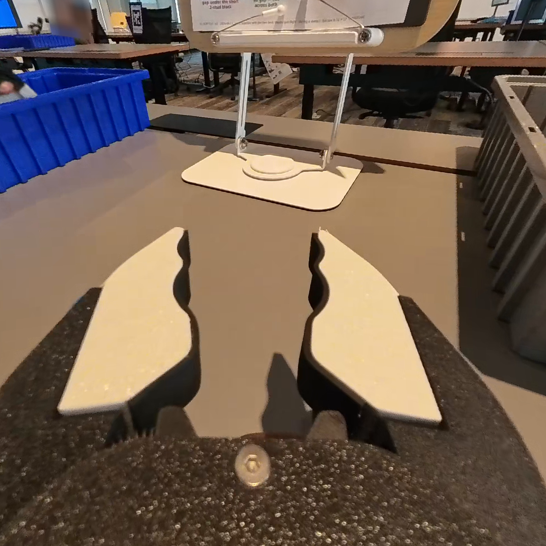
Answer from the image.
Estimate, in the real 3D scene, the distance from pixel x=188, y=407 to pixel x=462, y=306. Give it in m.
around 0.21 m
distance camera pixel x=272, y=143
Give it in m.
around 0.52 m
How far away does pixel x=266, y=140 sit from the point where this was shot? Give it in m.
around 0.53 m
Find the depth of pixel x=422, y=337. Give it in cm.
around 8 cm
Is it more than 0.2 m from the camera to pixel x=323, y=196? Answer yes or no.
yes
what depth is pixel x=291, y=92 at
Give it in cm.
around 431 cm
